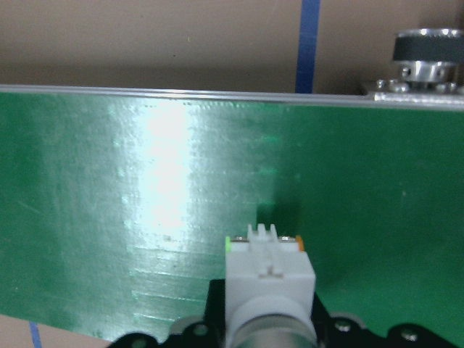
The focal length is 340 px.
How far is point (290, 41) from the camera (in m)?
0.193
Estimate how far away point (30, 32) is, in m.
0.231
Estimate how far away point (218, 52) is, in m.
0.205
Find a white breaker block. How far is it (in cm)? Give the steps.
Location: (270, 273)
Edge pixels: (225, 285), (314, 285)
Size in the image = 314 − 225 = 89 px
True size ≈ 3.2 cm
Depth = focal length × true size ÷ size in the image = 340 × 3.2 ÷ 89 = 12.2 cm
